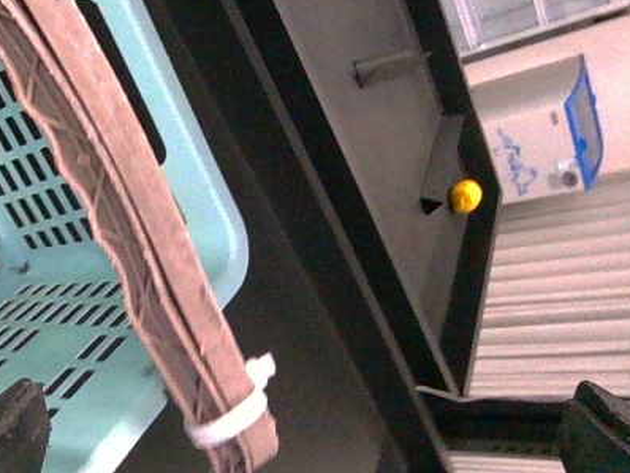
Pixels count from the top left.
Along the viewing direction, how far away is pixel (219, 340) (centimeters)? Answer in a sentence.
The distance between the lens and pixel (219, 340) is 18.9 cm.
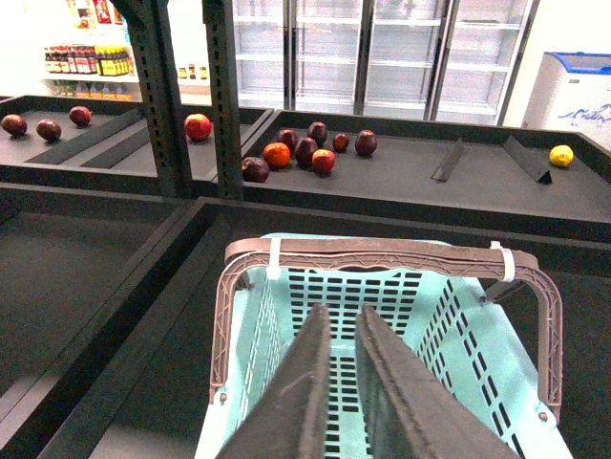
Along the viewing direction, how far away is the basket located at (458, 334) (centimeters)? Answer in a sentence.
The distance between the lens and the basket located at (458, 334) is 46.1 cm.
